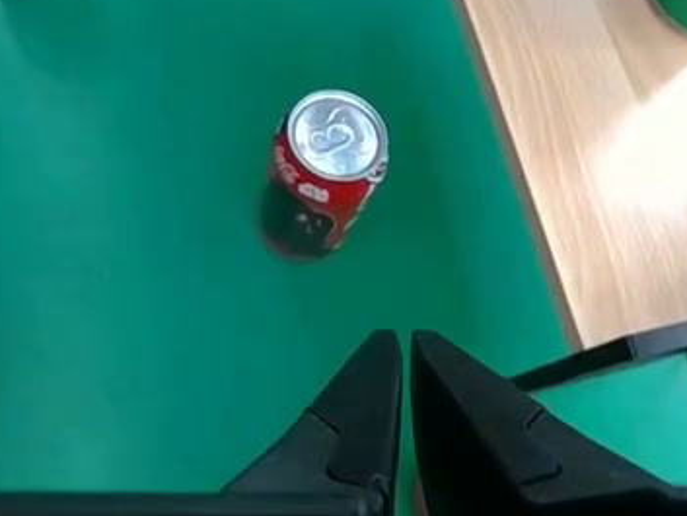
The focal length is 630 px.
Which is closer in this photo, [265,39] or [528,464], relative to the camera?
[528,464]

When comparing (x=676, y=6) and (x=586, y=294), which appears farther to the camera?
(x=676, y=6)

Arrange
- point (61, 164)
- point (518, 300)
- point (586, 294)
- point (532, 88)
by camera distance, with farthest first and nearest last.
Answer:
point (518, 300) → point (61, 164) → point (532, 88) → point (586, 294)

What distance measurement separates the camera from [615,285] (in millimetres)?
315

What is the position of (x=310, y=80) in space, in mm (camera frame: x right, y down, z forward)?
(-25, -137, 487)

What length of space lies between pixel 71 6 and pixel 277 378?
1.015ft

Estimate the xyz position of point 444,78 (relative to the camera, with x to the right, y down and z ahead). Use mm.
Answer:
(84, -148, 517)

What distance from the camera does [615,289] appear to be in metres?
0.315

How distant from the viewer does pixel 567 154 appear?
335 mm

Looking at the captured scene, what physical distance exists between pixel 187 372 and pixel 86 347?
0.063 m

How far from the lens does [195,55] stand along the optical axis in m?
0.472

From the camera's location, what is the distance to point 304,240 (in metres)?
0.399

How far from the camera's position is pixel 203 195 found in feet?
1.437

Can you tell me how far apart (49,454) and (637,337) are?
1.054 feet

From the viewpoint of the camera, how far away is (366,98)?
495mm

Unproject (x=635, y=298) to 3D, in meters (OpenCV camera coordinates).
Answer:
(0.148, 0.020, 0.315)

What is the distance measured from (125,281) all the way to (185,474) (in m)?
0.126

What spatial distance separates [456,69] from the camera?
1.718ft

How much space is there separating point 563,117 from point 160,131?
0.270 metres

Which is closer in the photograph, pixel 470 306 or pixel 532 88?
pixel 532 88

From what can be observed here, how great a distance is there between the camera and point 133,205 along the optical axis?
1.393 ft

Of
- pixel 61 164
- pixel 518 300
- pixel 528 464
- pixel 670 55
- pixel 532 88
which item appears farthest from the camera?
pixel 518 300

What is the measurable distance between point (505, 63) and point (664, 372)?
281 millimetres
